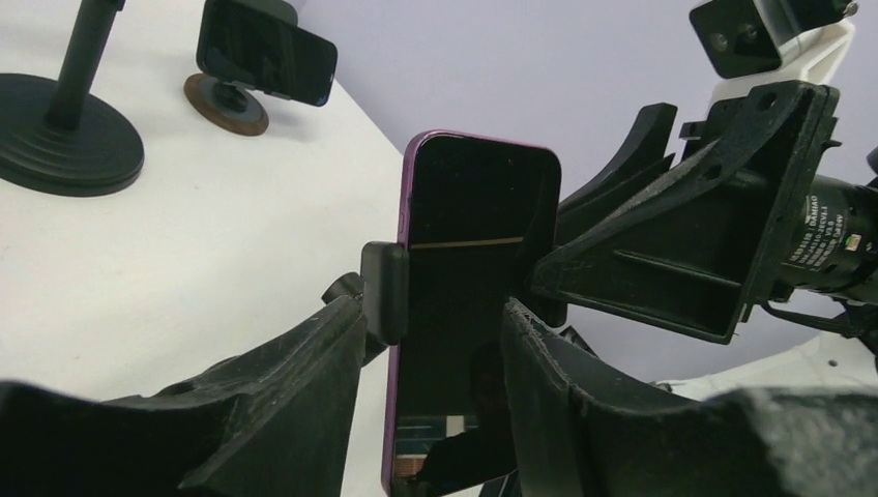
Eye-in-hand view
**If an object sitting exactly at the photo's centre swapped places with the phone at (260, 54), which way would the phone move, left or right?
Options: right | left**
right

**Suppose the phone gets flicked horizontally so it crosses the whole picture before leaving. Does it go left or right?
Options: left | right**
right

